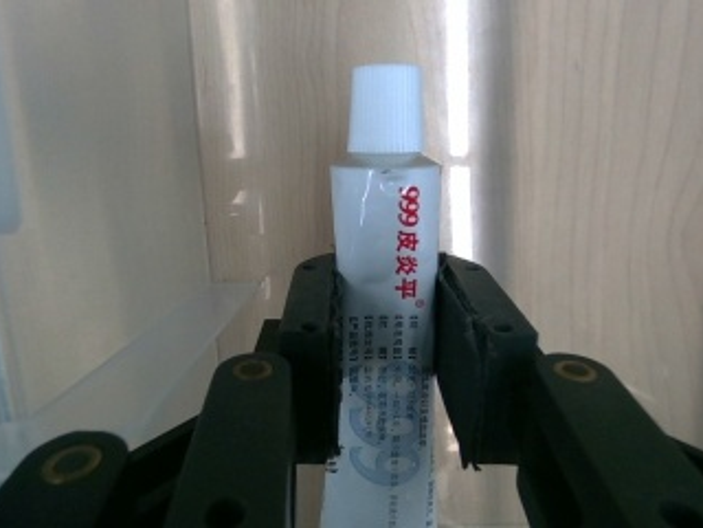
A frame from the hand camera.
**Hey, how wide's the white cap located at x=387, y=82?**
13 millimeters

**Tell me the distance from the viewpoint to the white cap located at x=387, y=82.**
90 millimeters

